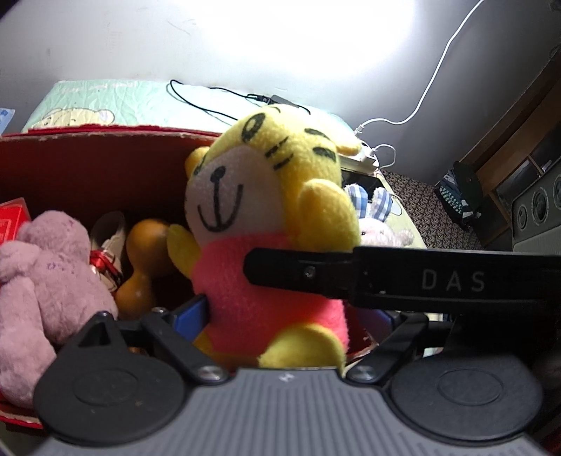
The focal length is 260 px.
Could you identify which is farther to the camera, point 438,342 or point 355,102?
point 355,102

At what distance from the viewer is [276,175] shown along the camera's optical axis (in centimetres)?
11.6

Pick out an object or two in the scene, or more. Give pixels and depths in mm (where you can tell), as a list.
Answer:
- yellow tiger plush (266, 217): 120 mm
- mauve plush (42, 267)
- open red box (105, 165): 167 mm
- brown wooden gourd (143, 259): 197 mm

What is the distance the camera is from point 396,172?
3.489 feet

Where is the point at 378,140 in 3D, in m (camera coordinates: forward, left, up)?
(0.856, -0.318, 0.329)

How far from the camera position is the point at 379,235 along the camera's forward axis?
270 millimetres

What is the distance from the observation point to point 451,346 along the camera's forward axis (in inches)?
2.65

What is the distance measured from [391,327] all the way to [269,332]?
0.182 ft

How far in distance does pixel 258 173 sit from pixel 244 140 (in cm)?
1.9

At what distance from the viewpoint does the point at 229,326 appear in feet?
0.412

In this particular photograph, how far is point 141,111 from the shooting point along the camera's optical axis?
1.181 feet

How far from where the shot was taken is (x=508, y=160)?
1011 mm

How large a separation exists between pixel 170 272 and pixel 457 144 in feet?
4.336

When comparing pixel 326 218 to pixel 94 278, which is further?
pixel 94 278

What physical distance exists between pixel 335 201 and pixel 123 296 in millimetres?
180

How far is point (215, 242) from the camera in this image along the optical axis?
132 millimetres

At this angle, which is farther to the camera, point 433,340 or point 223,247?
point 223,247

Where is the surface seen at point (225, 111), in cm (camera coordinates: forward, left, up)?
(46.3, 12.4, 23.8)
